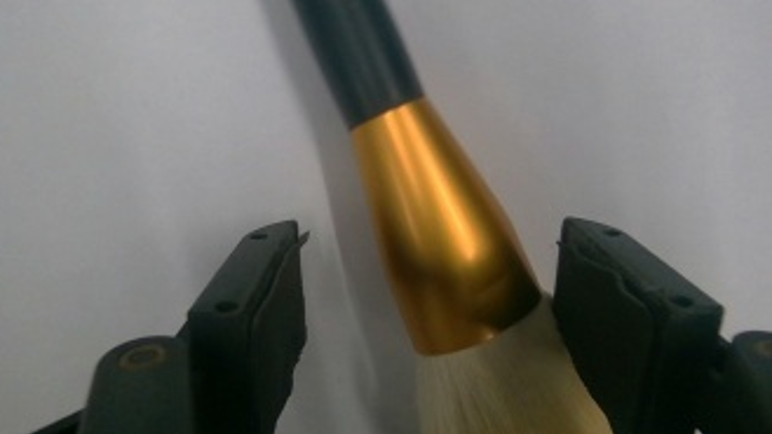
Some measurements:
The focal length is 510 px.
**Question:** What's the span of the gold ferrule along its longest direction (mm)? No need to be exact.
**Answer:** 40 mm or so.

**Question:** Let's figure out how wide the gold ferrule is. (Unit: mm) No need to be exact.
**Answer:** Roughly 21 mm.

